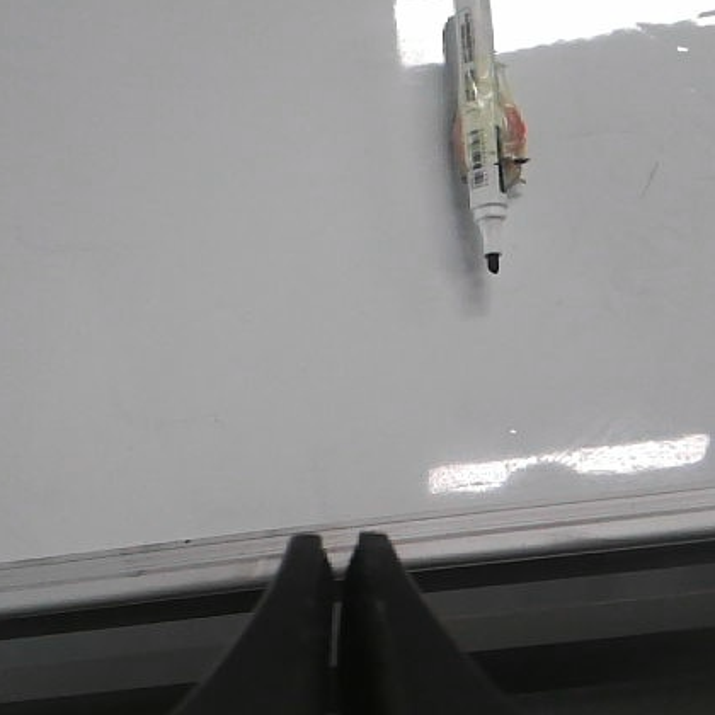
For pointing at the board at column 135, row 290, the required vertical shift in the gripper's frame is down.
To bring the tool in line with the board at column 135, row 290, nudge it left.
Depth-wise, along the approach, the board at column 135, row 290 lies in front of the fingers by 23.6 centimeters.
